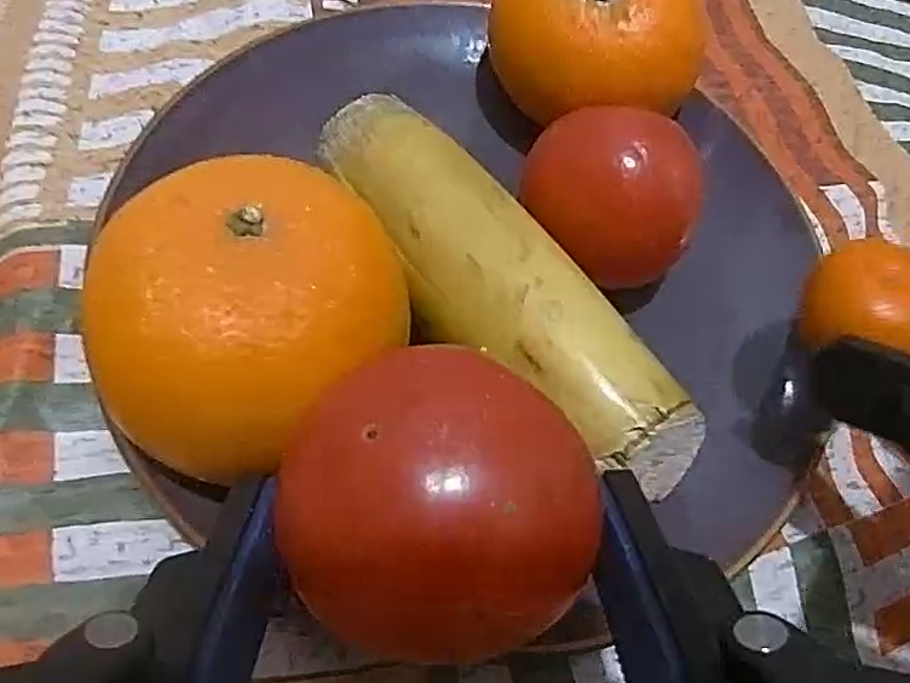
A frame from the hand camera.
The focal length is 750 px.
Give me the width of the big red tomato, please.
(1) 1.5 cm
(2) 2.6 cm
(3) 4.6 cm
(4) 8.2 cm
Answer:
3
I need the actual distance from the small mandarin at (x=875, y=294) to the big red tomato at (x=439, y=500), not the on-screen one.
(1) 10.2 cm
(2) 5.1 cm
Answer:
1
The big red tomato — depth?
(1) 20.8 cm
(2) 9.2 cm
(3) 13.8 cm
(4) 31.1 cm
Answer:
2
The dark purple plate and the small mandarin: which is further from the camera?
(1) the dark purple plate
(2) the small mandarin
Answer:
1
